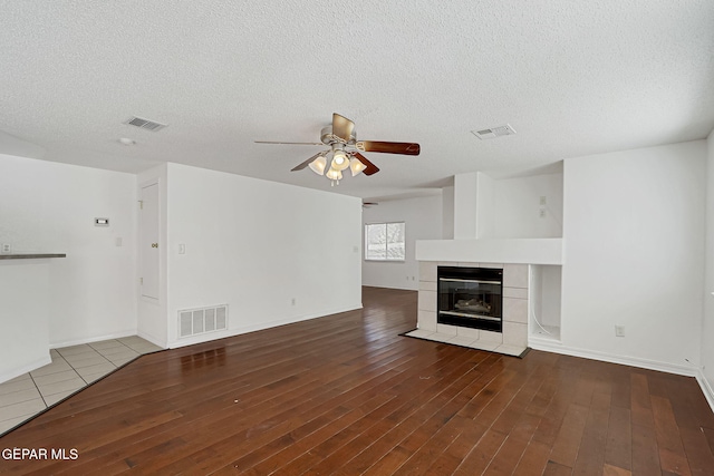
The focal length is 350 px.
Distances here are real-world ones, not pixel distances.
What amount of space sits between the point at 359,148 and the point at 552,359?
10.7 feet

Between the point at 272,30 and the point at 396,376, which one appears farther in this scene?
the point at 396,376

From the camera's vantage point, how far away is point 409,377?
3400 millimetres

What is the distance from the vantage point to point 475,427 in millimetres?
2473

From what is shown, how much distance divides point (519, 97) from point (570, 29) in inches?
30.7

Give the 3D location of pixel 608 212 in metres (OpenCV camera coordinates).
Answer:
(2.84, -0.29, 3.94)

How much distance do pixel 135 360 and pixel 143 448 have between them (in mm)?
1999

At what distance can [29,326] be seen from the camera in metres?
3.52

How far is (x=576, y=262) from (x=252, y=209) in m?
4.39

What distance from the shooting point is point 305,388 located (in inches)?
123

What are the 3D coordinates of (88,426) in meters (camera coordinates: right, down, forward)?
(-1.88, 1.32, 2.44)

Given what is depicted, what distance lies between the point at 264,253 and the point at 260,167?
57.6 inches

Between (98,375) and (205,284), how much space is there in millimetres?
1563

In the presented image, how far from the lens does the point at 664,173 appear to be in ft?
11.9

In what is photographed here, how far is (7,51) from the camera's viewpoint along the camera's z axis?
1893 mm

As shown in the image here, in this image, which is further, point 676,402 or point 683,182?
point 683,182

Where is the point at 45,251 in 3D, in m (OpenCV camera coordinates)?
(-3.78, 0.16, 4.23)

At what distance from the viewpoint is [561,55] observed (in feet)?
6.41

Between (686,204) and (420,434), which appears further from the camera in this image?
(686,204)

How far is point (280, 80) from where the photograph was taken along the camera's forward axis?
88.7 inches

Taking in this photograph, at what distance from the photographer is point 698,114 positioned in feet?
9.15

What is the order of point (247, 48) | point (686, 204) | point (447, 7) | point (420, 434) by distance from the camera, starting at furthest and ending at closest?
point (686, 204), point (420, 434), point (247, 48), point (447, 7)

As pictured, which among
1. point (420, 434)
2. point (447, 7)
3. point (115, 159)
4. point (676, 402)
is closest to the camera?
point (447, 7)
